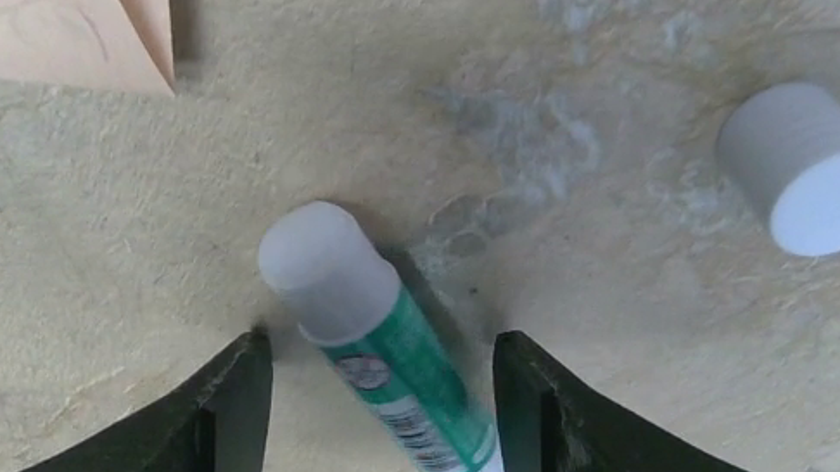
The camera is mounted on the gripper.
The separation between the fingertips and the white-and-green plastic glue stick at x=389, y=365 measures 2 centimetres.
